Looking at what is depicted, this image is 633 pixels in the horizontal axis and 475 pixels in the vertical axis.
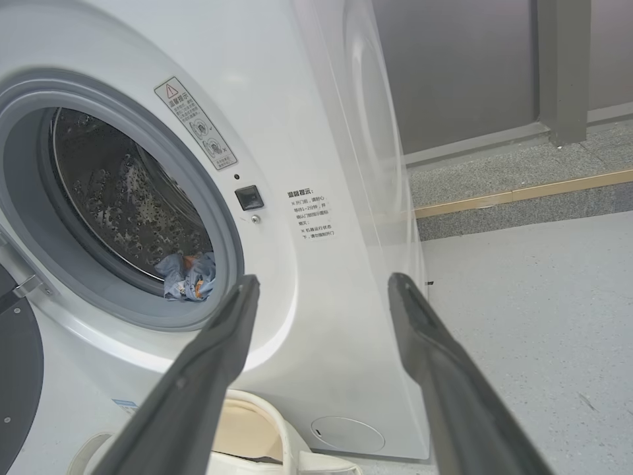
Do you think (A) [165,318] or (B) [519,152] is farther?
(B) [519,152]

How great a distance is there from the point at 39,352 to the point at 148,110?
438 mm

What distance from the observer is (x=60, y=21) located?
0.256 metres

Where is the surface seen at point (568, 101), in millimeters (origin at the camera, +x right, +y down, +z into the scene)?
(722, -390, 891)

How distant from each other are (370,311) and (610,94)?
1.123 metres

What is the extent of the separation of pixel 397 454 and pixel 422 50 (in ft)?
3.487

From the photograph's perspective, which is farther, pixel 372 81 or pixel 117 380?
pixel 117 380

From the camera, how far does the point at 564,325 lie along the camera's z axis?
59.4cm

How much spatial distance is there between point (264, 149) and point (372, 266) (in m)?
0.141

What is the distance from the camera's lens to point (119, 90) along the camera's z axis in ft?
0.923

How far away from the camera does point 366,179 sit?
313mm

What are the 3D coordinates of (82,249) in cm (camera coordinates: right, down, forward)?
(-35.4, 1.8, 49.2)

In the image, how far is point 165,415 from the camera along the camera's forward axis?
0.198 feet

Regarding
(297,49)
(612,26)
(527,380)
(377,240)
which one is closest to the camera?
(297,49)

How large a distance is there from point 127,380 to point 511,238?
933 millimetres

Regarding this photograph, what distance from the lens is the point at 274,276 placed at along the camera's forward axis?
35.6 cm

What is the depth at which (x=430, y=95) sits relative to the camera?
105.4cm

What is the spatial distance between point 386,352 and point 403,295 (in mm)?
282

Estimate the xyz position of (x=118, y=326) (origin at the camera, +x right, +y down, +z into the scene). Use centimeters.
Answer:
(-30.7, 13.7, 50.4)

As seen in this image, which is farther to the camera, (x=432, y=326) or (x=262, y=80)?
(x=262, y=80)

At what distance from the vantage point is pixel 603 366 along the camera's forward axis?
50.7 cm

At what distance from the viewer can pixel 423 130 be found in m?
1.119

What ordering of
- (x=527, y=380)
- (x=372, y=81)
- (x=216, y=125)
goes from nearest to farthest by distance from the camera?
(x=216, y=125), (x=372, y=81), (x=527, y=380)
